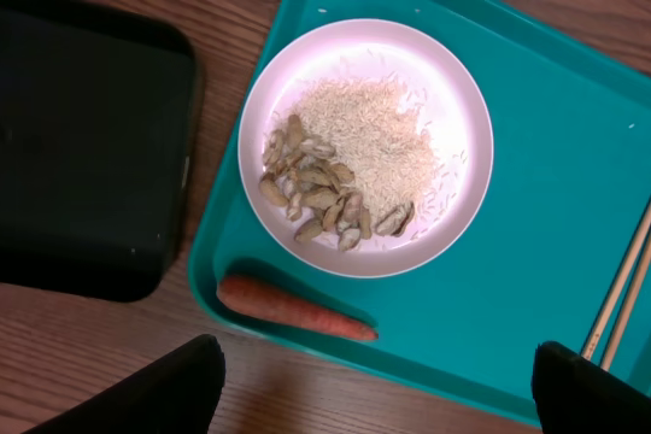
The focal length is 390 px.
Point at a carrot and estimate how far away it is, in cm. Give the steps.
Position in the image: (248, 295)
Edges: (218, 287), (376, 332)
Apparent span = sqrt((376 - 218)^2 + (332 - 287)^2) = 164 px
True span ≈ 12.6 cm
Depth = focal length * true span / apparent span = 390 * 12.6 / 164 = 30.0 cm
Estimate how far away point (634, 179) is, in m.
0.333
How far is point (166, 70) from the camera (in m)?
0.279
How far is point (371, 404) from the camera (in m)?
0.338
